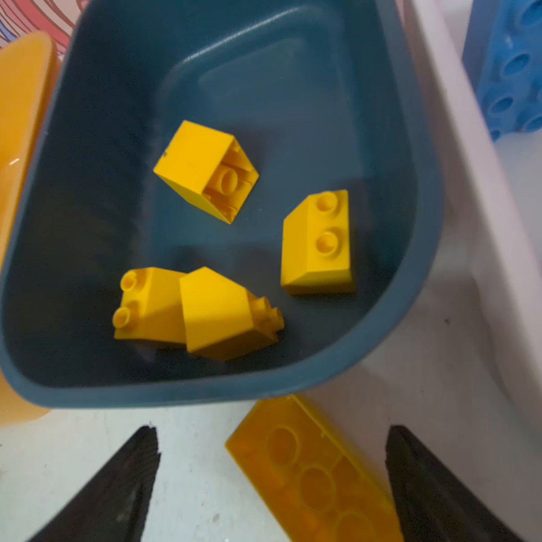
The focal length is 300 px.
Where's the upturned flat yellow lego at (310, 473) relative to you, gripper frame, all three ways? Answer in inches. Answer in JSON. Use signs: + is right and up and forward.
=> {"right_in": 0.6, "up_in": -0.6, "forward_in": 0.0}
